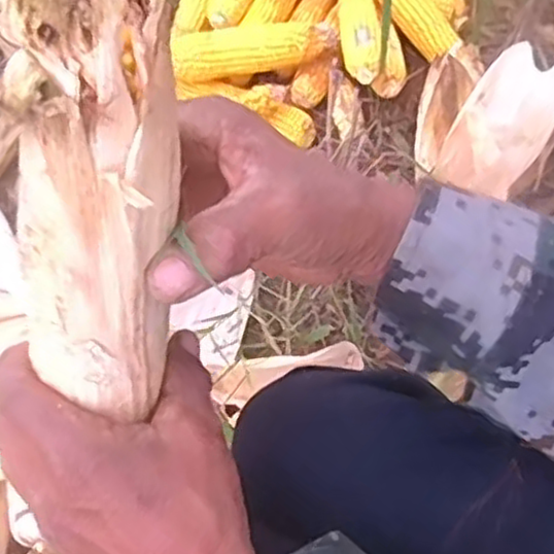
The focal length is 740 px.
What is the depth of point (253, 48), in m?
0.959
